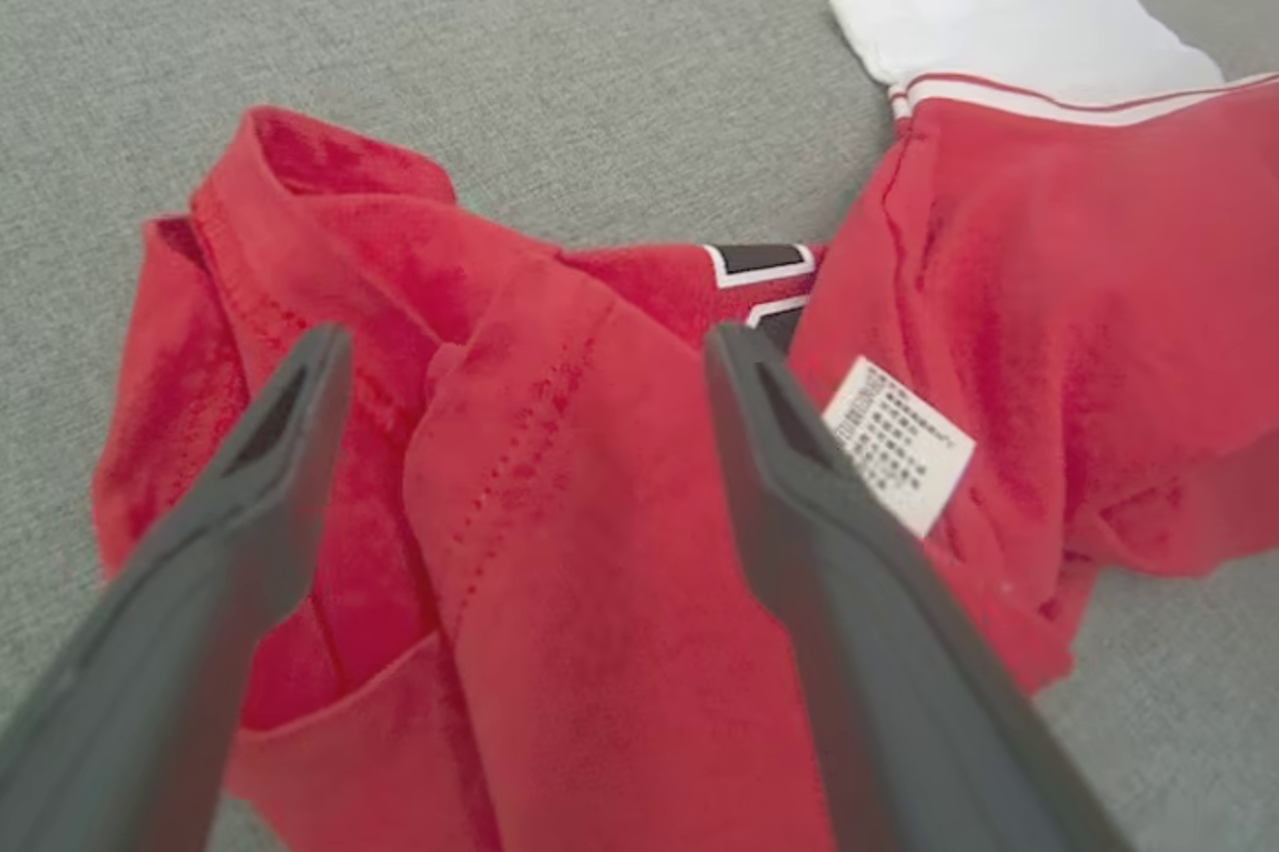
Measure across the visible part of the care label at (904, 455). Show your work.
Physical span ~ 2.6 cm
Edges: (834, 399), (951, 493)
Span in the image = sqrt((951 - 834)**2 + (493 - 399)**2) = 150 px
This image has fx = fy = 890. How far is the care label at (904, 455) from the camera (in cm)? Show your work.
Distance from the camera = focal length * physical span / span in the image = 890 * 2.6 / 150 = 15.4 cm
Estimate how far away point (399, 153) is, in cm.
18.3
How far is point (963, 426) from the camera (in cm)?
16.9
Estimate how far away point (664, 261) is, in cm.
18.5
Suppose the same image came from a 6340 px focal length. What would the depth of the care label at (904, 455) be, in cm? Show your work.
Distance from the camera = focal length * physical span / span in the image = 6340 * 2.6 / 150 = 109.9 cm
